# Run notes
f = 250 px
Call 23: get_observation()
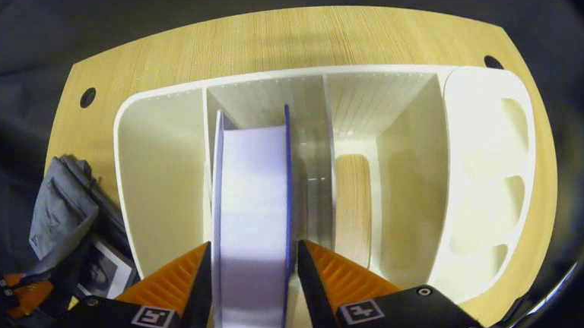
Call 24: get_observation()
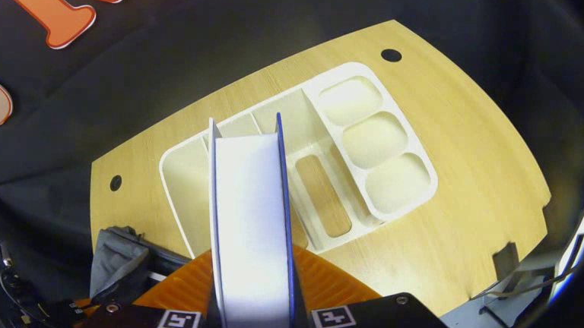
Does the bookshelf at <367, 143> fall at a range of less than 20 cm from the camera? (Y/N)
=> N
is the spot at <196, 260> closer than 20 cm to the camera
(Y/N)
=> Y
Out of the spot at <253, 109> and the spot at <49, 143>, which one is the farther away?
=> spot at <49, 143>
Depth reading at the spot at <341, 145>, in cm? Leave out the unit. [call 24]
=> 27.8
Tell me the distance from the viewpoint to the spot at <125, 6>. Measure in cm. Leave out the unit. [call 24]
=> 24.1
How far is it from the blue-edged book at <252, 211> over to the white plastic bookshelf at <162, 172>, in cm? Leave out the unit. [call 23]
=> 13.6
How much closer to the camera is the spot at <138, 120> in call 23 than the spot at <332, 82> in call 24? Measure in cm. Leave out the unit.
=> 13.9
